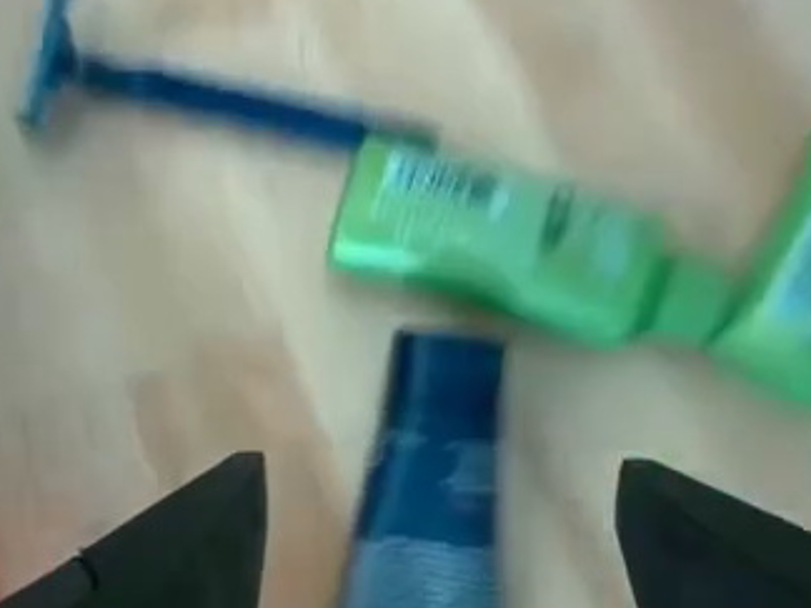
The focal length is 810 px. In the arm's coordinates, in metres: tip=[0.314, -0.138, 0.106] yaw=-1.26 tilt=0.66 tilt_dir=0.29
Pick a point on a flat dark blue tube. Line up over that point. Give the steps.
Flat dark blue tube: at (416, 546)
Going straight down, the gripper lands at: (409, 537)
Offset right in the picture: about 0.002 m
Offset up in the picture: about -0.002 m
Picture right, in the arm's axes = (cos(yaw), sin(yaw)) = (cos(-1.26), sin(-1.26)) = (0.306, -0.952)
Picture up, in the arm's axes = (-sin(yaw), cos(yaw)) = (0.952, 0.306)
Move = offset right * picture right + offset up * picture up = 0.002 * (0.306, -0.952) + (-0.002) * (0.952, 0.306) = (-0.001, -0.003) m
Goal = tip + move = (0.314, -0.138) + (-0.001, -0.003) = (0.313, -0.141) m
Length of the move = sqrt((-0.001)^2 + (-0.003)^2) = 0.003 m
Already lined up (within 0.02 m)? 0.003 < 0.02, so yes
